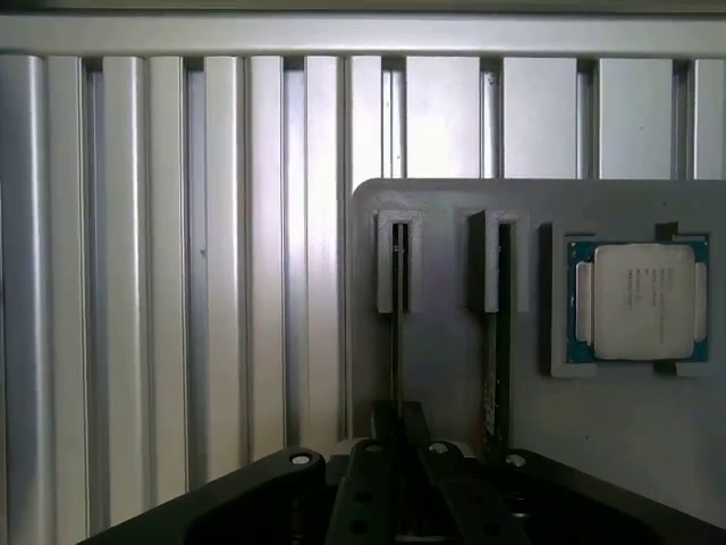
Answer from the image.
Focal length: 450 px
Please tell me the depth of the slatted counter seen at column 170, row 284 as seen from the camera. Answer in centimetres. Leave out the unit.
17.8
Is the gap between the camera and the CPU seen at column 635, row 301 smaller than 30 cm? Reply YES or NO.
YES.
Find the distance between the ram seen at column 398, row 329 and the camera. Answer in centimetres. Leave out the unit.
16.0
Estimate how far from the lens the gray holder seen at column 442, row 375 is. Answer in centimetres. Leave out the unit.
17.3
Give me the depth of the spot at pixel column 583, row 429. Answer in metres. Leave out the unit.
0.174
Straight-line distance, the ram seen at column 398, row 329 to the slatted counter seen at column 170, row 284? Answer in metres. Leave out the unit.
0.093
